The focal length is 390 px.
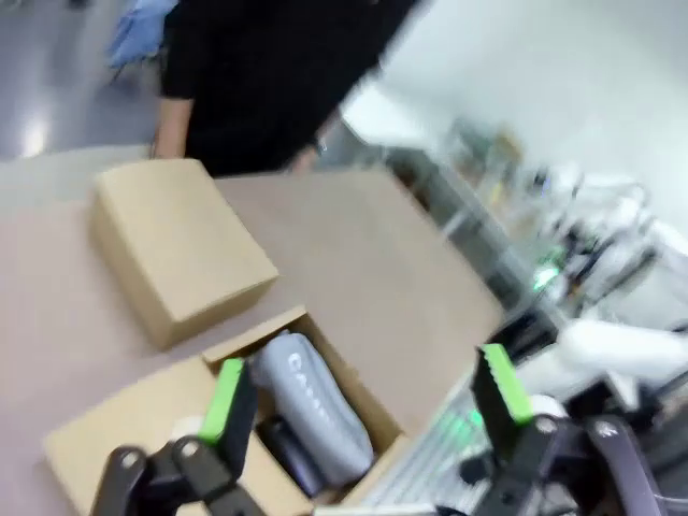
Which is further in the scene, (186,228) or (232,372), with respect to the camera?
(186,228)

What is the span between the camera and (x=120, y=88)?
2068mm

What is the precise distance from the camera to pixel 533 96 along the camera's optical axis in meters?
2.920

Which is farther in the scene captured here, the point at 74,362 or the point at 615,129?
the point at 615,129

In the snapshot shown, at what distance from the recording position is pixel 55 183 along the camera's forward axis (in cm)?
142.4

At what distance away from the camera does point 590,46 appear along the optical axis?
2461mm

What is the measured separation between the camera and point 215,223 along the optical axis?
0.531m

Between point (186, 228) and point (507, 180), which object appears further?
point (507, 180)

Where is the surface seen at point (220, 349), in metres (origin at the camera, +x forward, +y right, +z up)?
(0.429, -0.142, -0.100)

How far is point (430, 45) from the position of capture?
2.762 metres

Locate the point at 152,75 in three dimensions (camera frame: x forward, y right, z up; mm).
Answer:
(2314, -1359, 1334)

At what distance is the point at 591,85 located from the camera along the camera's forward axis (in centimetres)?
256.7

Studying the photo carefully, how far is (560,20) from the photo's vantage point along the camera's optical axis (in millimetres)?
2544

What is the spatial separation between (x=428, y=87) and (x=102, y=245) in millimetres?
3304

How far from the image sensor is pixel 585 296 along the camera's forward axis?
2.241m

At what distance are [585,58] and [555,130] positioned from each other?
2.385 feet

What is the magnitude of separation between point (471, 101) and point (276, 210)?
318.7cm

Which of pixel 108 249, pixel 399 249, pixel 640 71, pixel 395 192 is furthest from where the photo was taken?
pixel 640 71

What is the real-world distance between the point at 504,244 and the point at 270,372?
65.96 inches

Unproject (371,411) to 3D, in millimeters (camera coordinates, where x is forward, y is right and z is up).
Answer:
(528, 39, -210)

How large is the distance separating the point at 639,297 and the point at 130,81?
13.502 feet

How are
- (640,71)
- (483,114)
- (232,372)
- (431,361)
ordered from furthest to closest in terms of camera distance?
(483,114), (640,71), (431,361), (232,372)

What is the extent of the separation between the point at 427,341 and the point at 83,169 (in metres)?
1.759
